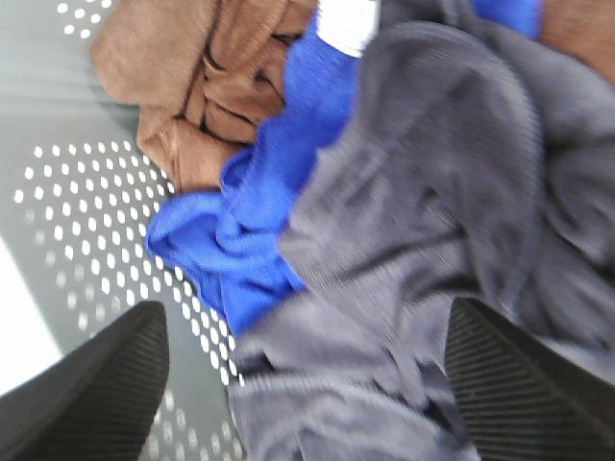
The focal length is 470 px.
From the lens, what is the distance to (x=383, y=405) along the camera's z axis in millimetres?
244

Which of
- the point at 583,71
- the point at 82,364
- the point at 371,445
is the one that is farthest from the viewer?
the point at 371,445

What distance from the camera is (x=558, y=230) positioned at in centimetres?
18.7

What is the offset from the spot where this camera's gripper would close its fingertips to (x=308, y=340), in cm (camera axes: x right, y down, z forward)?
(0.2, 3.8, 13.2)

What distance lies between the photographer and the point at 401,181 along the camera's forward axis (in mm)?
247

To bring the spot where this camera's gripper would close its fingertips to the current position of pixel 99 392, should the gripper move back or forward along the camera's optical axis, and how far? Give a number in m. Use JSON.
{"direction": "back", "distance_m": 0.037}

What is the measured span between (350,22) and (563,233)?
0.123m

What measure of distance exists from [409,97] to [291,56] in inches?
2.79

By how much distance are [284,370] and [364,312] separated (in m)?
0.051

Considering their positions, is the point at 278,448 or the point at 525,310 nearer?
the point at 525,310

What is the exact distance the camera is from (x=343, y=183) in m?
0.219

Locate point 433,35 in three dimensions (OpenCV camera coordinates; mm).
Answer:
(53, -72, 197)

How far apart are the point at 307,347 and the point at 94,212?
130 mm

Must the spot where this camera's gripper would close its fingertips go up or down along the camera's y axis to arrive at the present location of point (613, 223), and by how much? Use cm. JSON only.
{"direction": "up", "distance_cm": 2.7}

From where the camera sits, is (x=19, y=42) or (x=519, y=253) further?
(x=19, y=42)

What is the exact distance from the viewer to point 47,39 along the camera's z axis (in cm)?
23.1

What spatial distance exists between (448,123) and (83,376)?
0.187 meters

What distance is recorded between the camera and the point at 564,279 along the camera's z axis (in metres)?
0.185

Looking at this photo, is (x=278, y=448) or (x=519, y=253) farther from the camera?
(x=278, y=448)

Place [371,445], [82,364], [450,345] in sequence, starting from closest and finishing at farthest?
1. [82,364]
2. [450,345]
3. [371,445]

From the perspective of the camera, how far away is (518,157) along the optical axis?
19.7 centimetres

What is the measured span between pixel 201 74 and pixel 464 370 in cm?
20.7

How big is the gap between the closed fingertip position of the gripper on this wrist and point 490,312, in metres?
0.045

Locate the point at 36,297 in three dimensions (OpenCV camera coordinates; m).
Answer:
(-0.110, 0.036, 0.196)

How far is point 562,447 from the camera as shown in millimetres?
73

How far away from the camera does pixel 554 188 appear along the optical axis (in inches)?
7.45

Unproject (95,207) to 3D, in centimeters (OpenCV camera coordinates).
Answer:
(-10.8, -0.1, 24.5)
